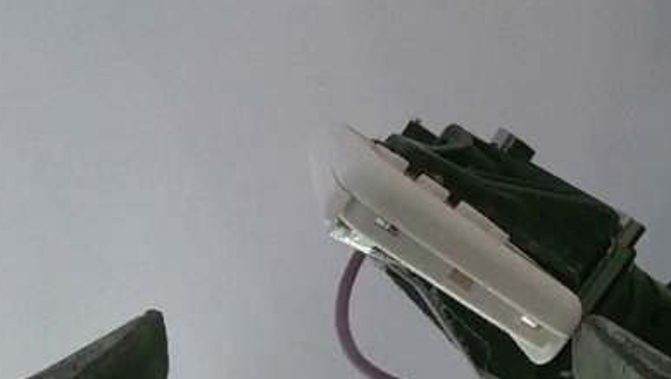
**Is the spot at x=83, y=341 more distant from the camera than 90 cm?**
No.

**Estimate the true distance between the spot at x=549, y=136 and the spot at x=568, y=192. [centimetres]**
Close to 43.1 cm.

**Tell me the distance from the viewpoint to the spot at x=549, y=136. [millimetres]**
Roughly 653 mm.

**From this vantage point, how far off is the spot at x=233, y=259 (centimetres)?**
Estimated at 66.7 cm.

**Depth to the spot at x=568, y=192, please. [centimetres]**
24.0 cm.

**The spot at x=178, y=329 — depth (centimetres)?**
Somewhere near 68.2 cm.

